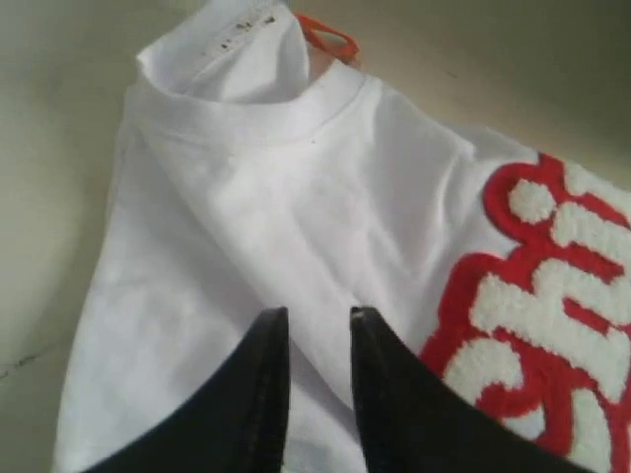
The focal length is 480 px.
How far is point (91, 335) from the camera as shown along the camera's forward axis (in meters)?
0.199

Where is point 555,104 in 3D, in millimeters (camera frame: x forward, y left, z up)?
(295, -145, 66)

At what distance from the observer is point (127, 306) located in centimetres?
20.5

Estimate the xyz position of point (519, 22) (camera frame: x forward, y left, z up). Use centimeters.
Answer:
(31.3, -13.1, 12.3)

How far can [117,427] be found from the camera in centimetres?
18.7

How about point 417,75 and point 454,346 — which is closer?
point 454,346

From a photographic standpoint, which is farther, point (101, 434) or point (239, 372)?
point (101, 434)

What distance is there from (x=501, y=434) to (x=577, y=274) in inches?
5.59

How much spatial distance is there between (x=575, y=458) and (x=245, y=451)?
150 millimetres

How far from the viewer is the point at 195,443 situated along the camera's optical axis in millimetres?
65

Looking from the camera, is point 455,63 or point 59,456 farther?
point 455,63

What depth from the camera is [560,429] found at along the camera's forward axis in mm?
167

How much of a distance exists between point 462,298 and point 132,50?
203mm

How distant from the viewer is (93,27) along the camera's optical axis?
25.5cm

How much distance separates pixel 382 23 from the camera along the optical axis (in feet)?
0.959

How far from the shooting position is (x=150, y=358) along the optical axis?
0.650 feet

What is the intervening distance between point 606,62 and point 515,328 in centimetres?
22.8
